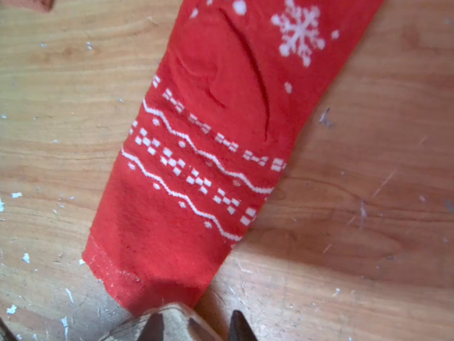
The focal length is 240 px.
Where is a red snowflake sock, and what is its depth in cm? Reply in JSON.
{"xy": [206, 163], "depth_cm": 12.2}
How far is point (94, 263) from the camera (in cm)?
14.5
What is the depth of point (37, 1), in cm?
15.1
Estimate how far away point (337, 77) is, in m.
0.110
